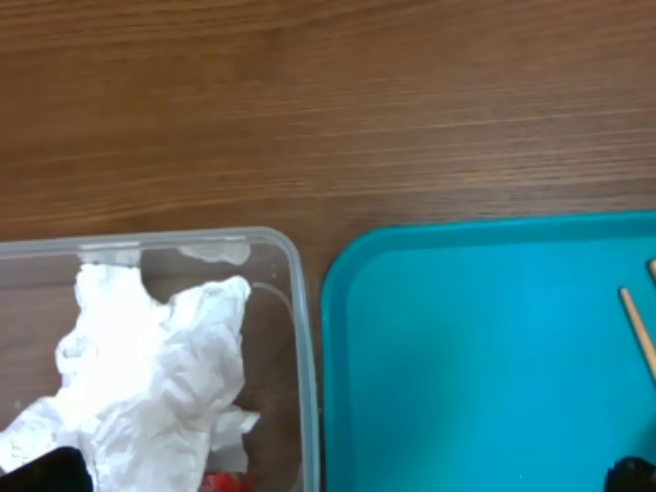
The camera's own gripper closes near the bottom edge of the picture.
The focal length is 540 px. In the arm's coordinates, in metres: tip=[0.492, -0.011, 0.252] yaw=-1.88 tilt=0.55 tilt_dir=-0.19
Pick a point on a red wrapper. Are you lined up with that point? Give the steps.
Red wrapper: at (225, 484)
Where the gripper would land: (379, 376)
Gap right in the image ≈ -0.088 m
Gap up in the image ≈ -0.061 m
Image right, in the arm's axes = (cos(yaw), sin(yaw)) = (cos(-1.88), sin(-1.88)) = (-0.304, -0.953)
Image up, in the arm's axes = (-sin(yaw), cos(yaw)) = (0.953, -0.304)
Move = gap right × image right + gap up × image up = -0.088 × (-0.304, -0.953) + (-0.061) × (0.953, -0.304) = (-0.031, 0.102) m
New position = tip + move = (0.492, -0.011) + (-0.031, 0.102) = (0.461, 0.091) m
Distance to move = √((-0.031)² + 0.102²) = 0.107 m
Lined up (within 0.02 m)? 0.107 ≥ 0.02, so no
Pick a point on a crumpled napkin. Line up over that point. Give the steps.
Crumpled napkin: at (150, 386)
Where the gripper would land: (379, 376)
Gap right in the image ≈ -0.136 m
Gap up in the image ≈ -0.005 m
Image right, in the arm's axes = (cos(yaw), sin(yaw)) = (cos(-1.88), sin(-1.88)) = (-0.304, -0.953)
Image up, in the arm's axes = (-sin(yaw), cos(yaw)) = (0.953, -0.304)
Move = gap right × image right + gap up × image up = -0.136 × (-0.304, -0.953) + (-0.005) × (0.953, -0.304) = (0.037, 0.131) m
New position = tip + move = (0.492, -0.011) + (0.037, 0.131) = (0.529, 0.120) m
Distance to move = √(0.037² + 0.131²) = 0.136 m
Lined up before the move (within 0.02 m)? 0.136 ≥ 0.02, so no
